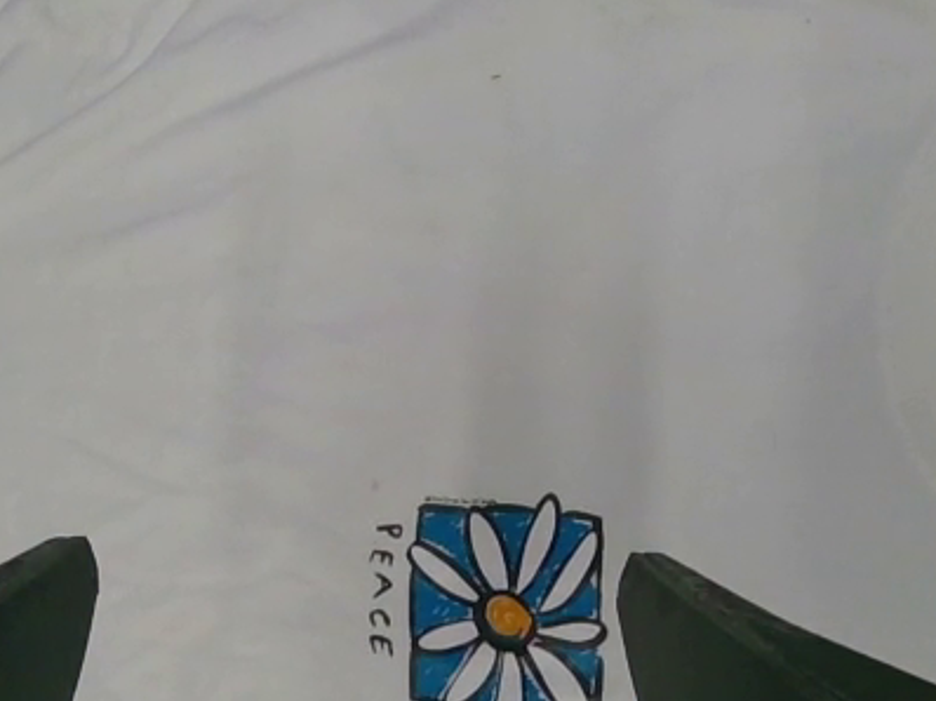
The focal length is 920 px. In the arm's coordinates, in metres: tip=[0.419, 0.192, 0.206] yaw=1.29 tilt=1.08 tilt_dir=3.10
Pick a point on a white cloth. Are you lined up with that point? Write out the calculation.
White cloth: at (219, 231)
Where the gripper would land, going straight down: (574, 594)
Error right in the picture ~ -0.141 m
Error up in the picture ~ 0.149 m
Picture right, in the arm's axes = (cos(yaw), sin(yaw)) = (cos(1.29), sin(1.29)) = (0.277, 0.961)
Picture up, in the arm's axes = (-sin(yaw), cos(yaw)) = (-0.961, 0.277)
Move = error right * picture right + error up * picture up = -0.141 * (0.277, 0.961) + 0.149 * (-0.961, 0.277) = (-0.182, -0.094) m
Target = tip + move = (0.419, 0.192) + (-0.182, -0.094) = (0.237, 0.098) m
Length of the move = sqrt((-0.182)**2 + (-0.094)**2) = 0.205 m
Lined up (within 0.02 m)? 0.205 >= 0.02, so no
